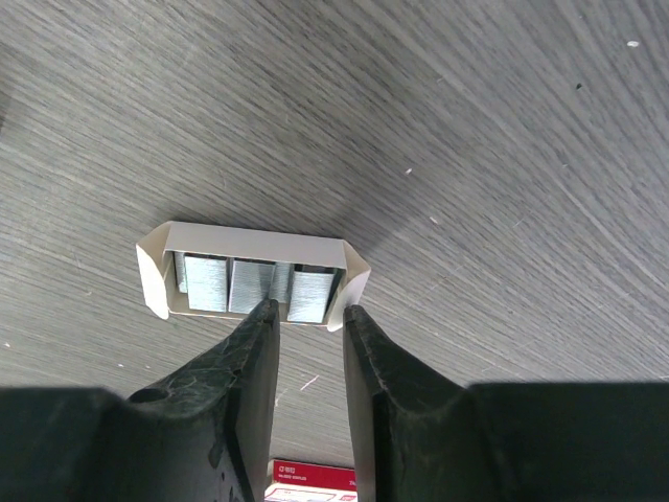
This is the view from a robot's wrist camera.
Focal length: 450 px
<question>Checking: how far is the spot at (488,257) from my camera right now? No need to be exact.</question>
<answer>155 mm.</answer>
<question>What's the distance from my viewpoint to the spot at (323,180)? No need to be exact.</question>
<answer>127 mm.</answer>
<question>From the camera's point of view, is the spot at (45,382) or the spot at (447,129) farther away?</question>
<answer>The spot at (45,382).</answer>
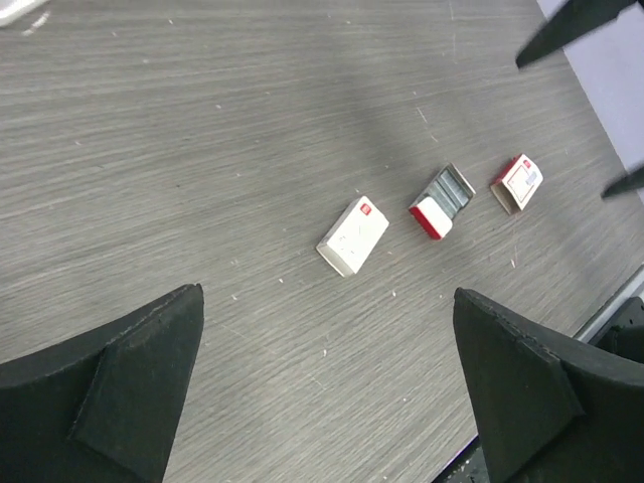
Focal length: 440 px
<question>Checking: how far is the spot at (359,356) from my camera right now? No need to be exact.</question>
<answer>303 mm.</answer>
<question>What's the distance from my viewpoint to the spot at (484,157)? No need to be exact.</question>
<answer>451 mm.</answer>
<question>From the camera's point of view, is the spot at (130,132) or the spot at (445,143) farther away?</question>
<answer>The spot at (445,143).</answer>
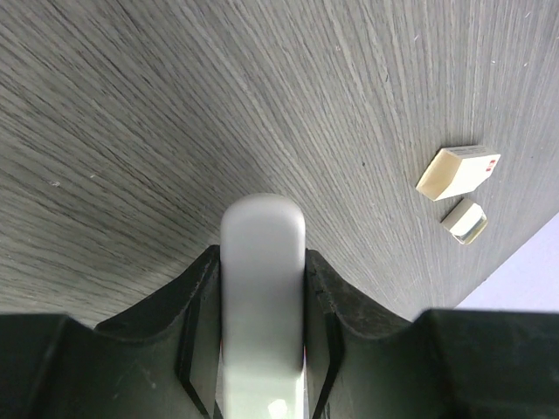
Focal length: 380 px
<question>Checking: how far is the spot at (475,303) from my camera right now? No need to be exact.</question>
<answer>724 mm.</answer>
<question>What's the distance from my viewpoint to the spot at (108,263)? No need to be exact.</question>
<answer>127 mm.</answer>
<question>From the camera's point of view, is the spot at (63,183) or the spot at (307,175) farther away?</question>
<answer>The spot at (307,175).</answer>
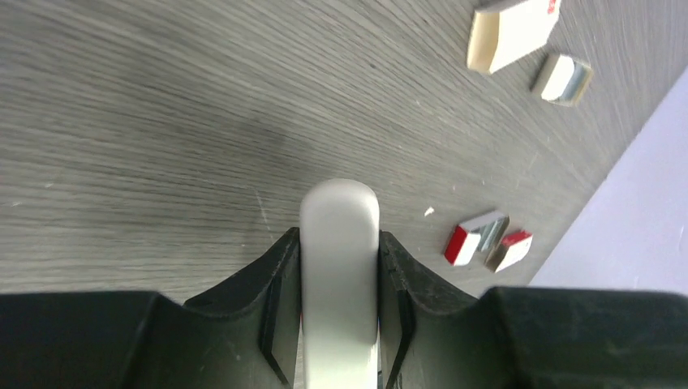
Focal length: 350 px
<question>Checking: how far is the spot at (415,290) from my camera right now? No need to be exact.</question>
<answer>82 mm.</answer>
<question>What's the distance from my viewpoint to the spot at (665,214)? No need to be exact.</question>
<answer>568 mm.</answer>
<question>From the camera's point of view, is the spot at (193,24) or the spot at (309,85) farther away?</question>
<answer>The spot at (309,85).</answer>
